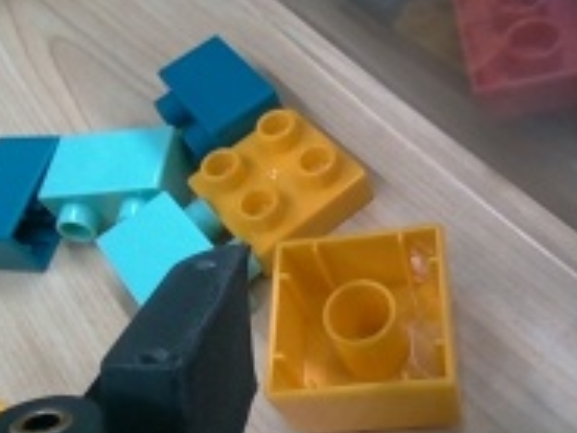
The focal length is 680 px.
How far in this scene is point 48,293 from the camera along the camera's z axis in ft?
0.563

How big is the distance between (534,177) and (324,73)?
6.8 cm

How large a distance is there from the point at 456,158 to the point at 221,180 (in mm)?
55

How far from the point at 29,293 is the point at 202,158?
0.175 feet

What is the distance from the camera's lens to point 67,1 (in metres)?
0.248

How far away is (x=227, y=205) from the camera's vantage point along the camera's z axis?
0.156 m

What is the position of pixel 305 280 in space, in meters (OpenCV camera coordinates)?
(0.004, 0.012, 0.130)

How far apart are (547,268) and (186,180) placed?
0.087 m

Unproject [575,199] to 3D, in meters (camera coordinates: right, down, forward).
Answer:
(0.062, -0.004, 0.141)

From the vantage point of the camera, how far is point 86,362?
0.513 ft

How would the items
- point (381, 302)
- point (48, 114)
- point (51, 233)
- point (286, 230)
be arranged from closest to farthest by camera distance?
point (381, 302) < point (286, 230) < point (51, 233) < point (48, 114)

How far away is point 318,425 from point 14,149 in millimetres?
110

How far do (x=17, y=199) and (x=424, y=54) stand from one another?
109 millimetres

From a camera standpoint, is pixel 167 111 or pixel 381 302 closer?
pixel 381 302

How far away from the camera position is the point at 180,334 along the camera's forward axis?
75 millimetres

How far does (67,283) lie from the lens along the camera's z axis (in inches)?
6.76

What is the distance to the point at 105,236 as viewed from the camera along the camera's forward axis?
15.5cm

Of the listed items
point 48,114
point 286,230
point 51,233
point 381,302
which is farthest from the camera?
point 48,114

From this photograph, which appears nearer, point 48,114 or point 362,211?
point 362,211

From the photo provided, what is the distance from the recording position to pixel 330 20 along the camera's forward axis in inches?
7.92

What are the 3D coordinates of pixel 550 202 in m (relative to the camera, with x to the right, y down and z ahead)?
(0.057, -0.003, 0.143)

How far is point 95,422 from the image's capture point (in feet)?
0.220

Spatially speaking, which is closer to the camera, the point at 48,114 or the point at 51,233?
the point at 51,233
